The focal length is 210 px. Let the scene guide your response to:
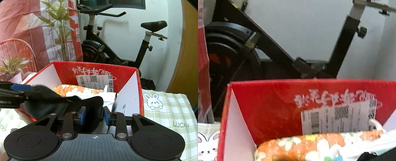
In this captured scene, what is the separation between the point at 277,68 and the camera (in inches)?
40.43

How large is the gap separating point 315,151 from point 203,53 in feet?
2.42

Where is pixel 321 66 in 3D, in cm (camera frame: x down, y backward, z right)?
(-5.7, -82.1, 9.2)

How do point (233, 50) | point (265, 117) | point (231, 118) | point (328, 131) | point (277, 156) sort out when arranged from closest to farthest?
1. point (231, 118)
2. point (277, 156)
3. point (265, 117)
4. point (328, 131)
5. point (233, 50)

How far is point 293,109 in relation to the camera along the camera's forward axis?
312 millimetres

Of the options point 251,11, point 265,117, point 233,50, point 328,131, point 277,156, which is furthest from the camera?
point 251,11

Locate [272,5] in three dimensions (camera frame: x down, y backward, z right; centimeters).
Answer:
(-43.3, -114.3, -14.3)

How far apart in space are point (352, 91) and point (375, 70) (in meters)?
1.02

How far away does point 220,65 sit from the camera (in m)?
0.99

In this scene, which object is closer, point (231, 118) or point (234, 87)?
point (231, 118)

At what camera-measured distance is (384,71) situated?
3.653ft

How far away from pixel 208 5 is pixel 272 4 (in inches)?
14.48

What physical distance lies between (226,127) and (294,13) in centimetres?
104.7

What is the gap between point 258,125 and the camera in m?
0.31

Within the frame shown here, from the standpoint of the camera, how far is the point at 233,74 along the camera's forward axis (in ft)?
3.27

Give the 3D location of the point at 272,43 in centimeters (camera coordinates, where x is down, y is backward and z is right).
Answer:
(-17.0, -96.0, -11.2)

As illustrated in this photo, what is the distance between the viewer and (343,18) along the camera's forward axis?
45.66 inches

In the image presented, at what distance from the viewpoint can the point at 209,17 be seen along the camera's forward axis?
36.77 inches

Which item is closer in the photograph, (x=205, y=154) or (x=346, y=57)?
(x=205, y=154)

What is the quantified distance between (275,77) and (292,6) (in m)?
0.42

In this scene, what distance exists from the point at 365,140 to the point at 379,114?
0.279ft

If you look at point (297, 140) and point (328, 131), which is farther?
point (328, 131)

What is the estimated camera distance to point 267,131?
1.048 feet
